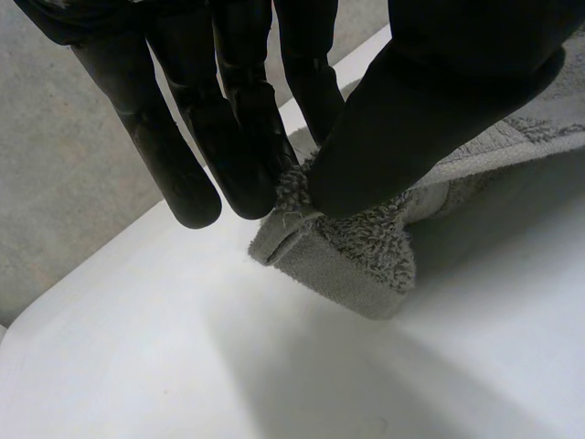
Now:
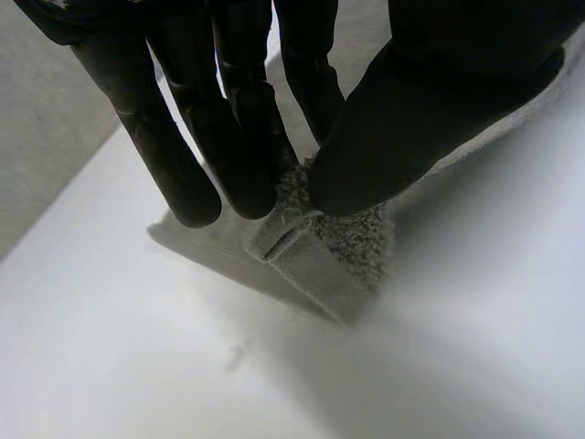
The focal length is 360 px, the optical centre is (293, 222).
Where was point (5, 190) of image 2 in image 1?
[94, 201]
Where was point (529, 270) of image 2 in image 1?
out of view
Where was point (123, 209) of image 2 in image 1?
[196, 239]
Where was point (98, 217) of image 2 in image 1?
[168, 243]
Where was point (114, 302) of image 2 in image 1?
[153, 349]
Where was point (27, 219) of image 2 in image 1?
[106, 234]
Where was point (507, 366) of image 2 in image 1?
out of view
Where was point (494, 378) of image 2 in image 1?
out of view
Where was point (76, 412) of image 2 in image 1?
out of view
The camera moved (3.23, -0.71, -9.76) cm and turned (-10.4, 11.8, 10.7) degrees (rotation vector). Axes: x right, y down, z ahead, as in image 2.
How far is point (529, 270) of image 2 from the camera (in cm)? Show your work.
In image 1: out of view, so can't triangulate
Estimated depth ≈ 20.4 cm
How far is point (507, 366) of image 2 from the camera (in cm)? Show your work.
In image 1: out of view, so can't triangulate
Estimated depth ≈ 18.6 cm
